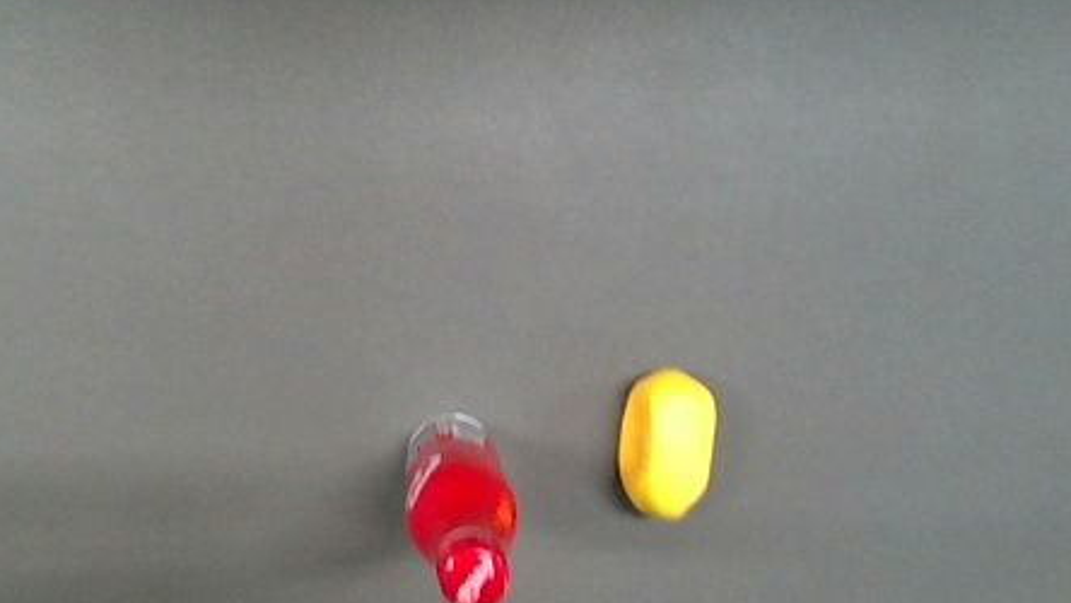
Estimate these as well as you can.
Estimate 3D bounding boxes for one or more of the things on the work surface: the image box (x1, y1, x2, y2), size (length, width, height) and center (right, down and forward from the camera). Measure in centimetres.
- yellow object: [618, 369, 716, 521], [8.0, 4.9, 3.6], [7.1, 7.9, 54.1] cm

